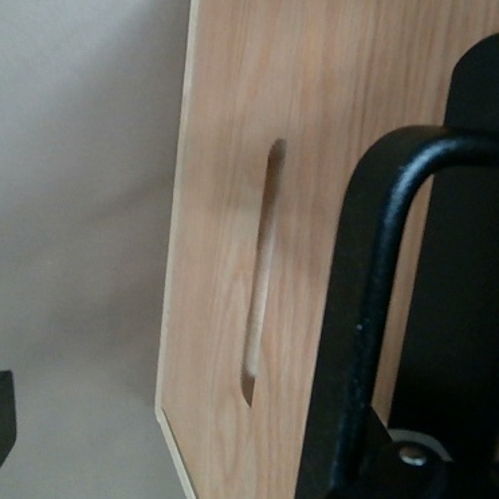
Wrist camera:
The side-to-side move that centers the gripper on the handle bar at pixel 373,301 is 4.4 cm right.
